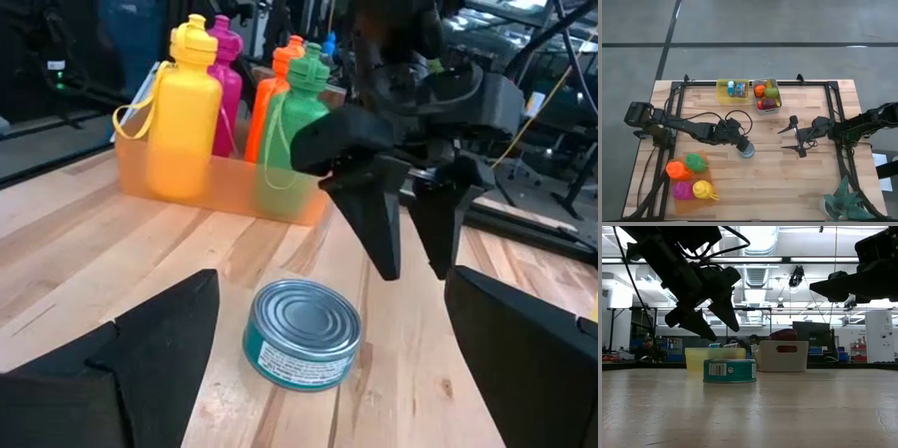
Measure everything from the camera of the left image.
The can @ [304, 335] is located 18.5 cm from the end effector's fingertips.
